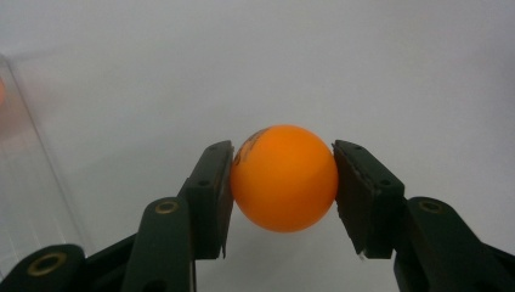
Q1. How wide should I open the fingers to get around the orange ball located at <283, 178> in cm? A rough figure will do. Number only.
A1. 4

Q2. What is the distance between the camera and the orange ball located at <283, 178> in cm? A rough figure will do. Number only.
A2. 8

